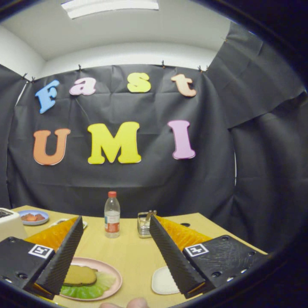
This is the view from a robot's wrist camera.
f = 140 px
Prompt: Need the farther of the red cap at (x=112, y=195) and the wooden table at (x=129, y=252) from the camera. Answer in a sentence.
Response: It's the red cap.

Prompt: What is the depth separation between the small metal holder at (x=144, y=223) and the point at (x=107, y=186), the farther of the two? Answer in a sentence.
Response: The point at (x=107, y=186) sits 35.7 centimeters further back.

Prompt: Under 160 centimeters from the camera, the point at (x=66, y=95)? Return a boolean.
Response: True

